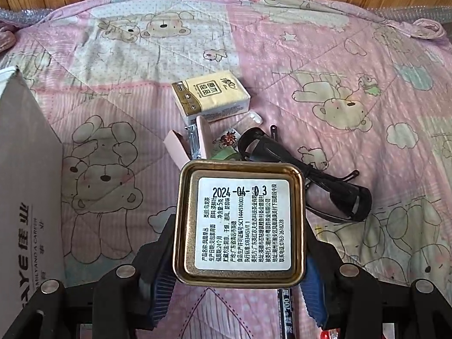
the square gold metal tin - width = 4.6 centimetres.
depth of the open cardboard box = 13.8 centimetres.
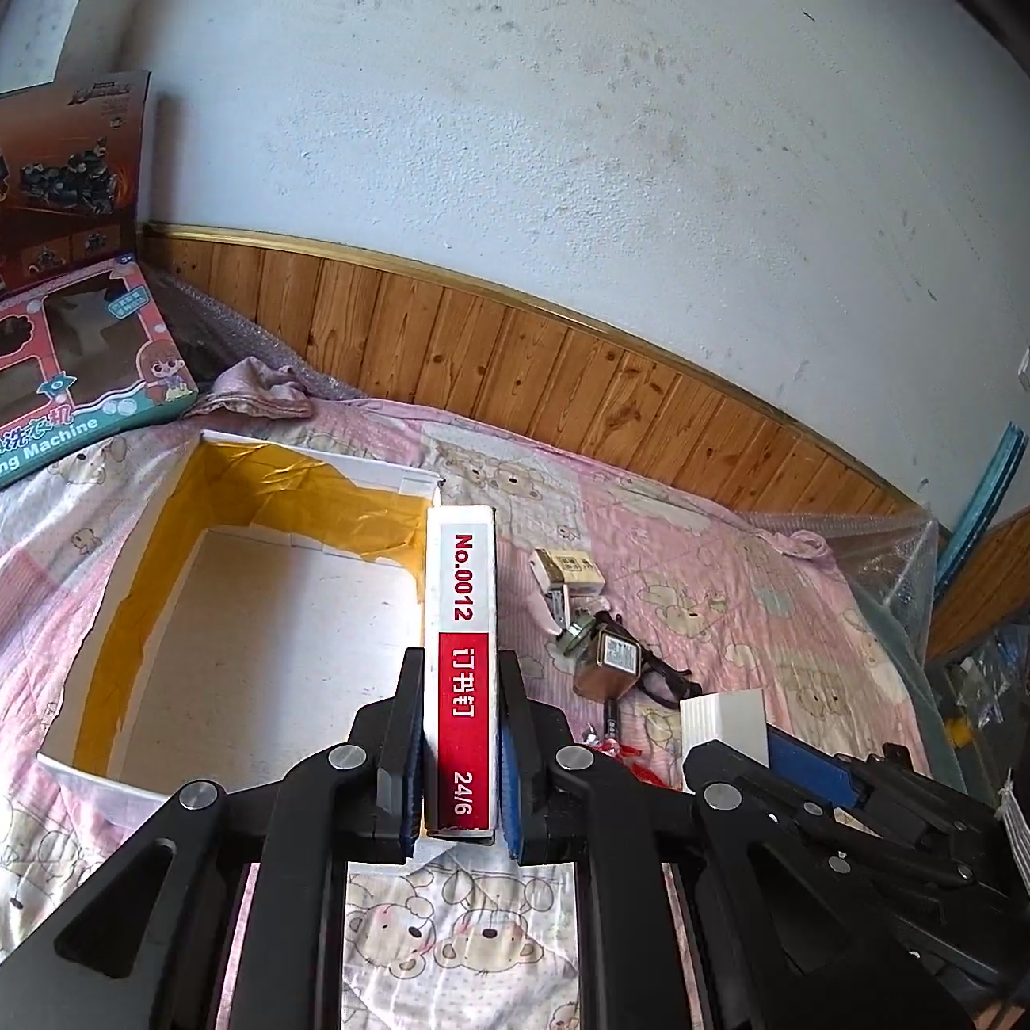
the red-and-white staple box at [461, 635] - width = 1.4 centimetres.
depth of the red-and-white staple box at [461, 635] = 9.7 centimetres.
